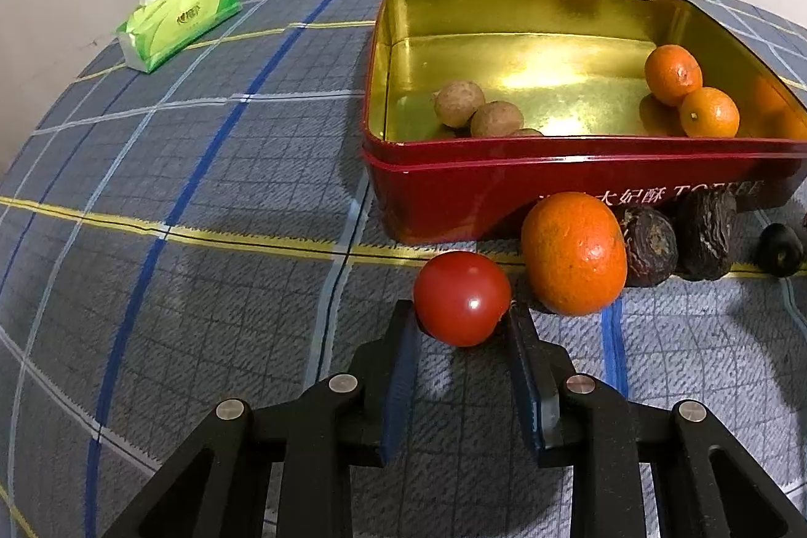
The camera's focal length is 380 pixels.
To be horizontally centred in the photo, the large orange located at <574, 252> would need to move left.
From the large orange located at <574, 252>, the spot where the bright red tomato located at <463, 298> is lies, in the camera's frame, 3.2 cm left, 1.3 cm down and 0.2 cm forward.
